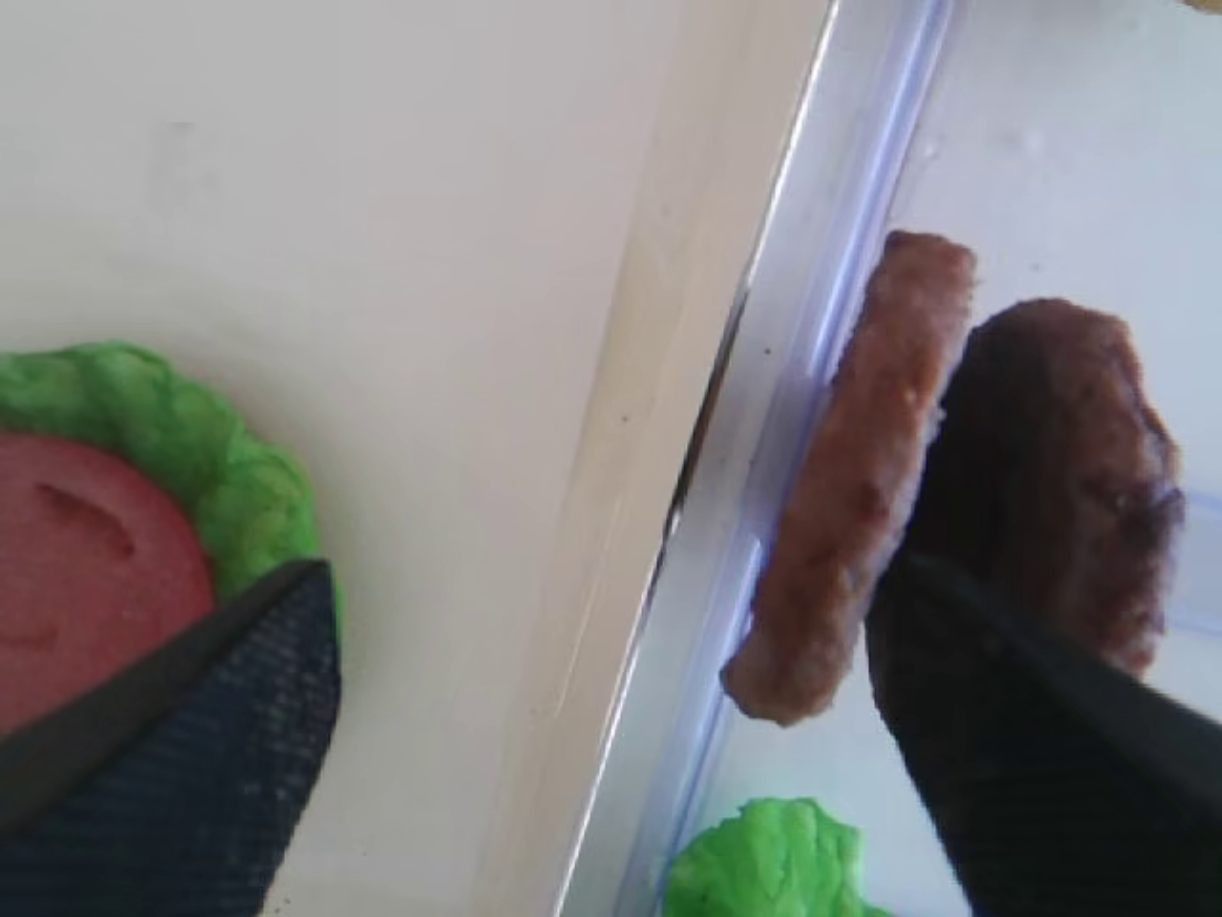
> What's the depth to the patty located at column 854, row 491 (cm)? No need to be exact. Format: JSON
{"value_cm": 13}
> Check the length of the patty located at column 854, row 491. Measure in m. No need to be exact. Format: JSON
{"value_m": 0.08}
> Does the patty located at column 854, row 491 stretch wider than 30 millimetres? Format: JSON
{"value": false}
